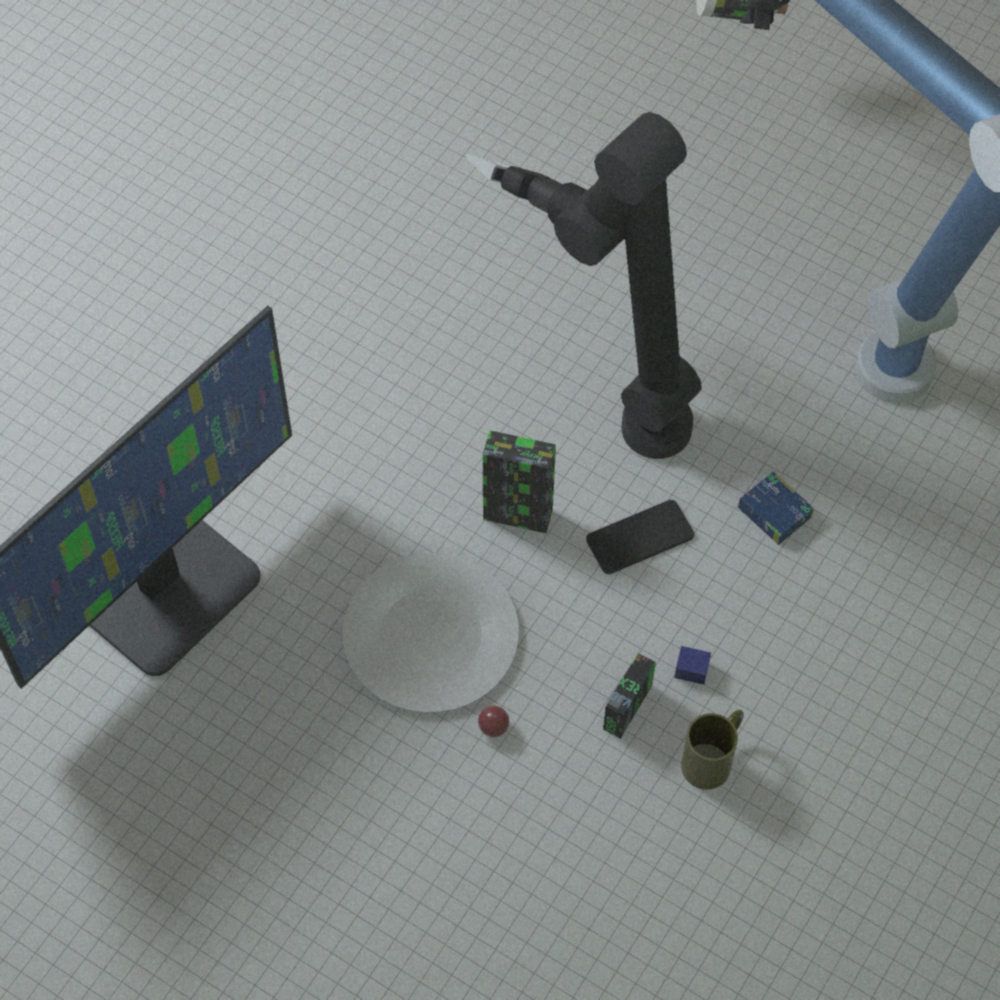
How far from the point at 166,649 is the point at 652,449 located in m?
0.742

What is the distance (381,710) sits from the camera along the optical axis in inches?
116.35

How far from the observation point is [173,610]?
301.7 centimetres

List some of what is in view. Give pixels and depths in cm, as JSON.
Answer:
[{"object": "phone", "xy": [639, 536], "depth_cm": 307.6}, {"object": "box", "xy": [775, 508], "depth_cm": 307.5}]

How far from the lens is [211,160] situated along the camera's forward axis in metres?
3.407

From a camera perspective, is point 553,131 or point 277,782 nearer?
point 277,782

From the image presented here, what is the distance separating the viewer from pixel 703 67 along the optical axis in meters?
3.500

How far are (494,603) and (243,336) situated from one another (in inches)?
21.47

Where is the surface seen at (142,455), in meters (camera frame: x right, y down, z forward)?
(-0.447, -0.056, 2.724)

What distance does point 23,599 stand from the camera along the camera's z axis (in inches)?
106.50

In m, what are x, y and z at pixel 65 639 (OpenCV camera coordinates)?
(-0.571, 0.183, 2.863)

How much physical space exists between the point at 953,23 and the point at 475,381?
1035 millimetres

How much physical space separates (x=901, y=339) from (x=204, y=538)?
1.017 metres

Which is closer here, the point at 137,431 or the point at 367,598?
the point at 137,431

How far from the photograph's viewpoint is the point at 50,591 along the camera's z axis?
9.018 feet

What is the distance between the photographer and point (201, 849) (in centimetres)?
285.9

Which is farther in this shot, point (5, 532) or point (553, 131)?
point (553, 131)

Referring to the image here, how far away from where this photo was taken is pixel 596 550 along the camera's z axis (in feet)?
10.057
